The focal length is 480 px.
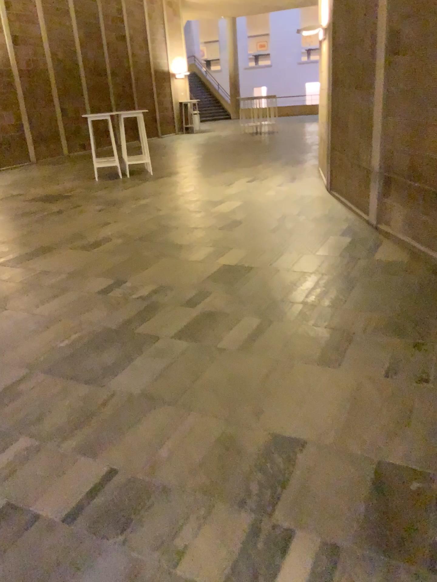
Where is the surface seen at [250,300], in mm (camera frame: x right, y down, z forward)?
(240, 113, 3521)

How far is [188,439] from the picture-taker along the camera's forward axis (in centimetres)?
214

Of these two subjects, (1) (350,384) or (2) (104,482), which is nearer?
(2) (104,482)

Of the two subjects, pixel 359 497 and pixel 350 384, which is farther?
pixel 350 384

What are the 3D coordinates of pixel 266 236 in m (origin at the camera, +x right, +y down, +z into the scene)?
(0.49, -0.49, 4.89)

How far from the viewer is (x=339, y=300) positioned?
343 centimetres

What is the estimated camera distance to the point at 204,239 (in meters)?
4.95

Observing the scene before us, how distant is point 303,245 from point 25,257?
9.03 feet

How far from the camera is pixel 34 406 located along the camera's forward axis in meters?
2.43

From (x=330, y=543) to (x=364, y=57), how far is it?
15.4 ft

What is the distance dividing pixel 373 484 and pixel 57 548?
1.16m

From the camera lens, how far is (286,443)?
207 cm

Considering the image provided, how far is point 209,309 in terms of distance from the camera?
135 inches

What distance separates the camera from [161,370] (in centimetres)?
269

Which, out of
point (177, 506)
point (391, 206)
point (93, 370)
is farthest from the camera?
point (391, 206)

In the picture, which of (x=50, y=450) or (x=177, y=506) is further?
(x=50, y=450)

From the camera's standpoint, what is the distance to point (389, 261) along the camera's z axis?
4.07m

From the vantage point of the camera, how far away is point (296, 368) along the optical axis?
2.64m

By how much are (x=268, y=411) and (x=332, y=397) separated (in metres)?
0.33

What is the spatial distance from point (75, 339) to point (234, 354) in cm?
107

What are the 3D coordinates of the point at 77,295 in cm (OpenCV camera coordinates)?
(-111, 9, 381)

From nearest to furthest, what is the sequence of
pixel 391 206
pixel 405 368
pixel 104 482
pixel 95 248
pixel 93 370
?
pixel 104 482 → pixel 405 368 → pixel 93 370 → pixel 391 206 → pixel 95 248

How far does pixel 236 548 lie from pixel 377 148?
4063 millimetres
